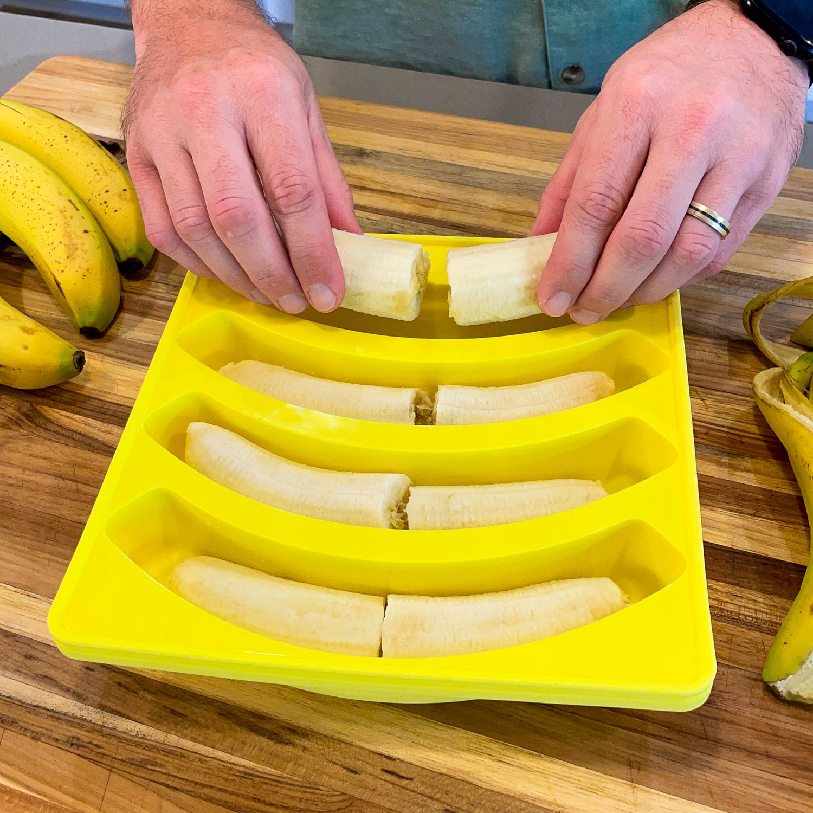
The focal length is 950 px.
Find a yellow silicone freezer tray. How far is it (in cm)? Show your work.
Pixel: (409, 562)
Edges: (102, 498), (697, 508)
Apparent span = √((697 - 102)² + (508 - 498)²) = 595 px
True span ≈ 21.8 cm
Distance from the camera = focal length · true span / apparent span = 950 · 21.8 / 595 = 34.8 cm
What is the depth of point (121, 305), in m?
0.455
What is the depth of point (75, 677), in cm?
33.9
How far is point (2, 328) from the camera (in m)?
0.409
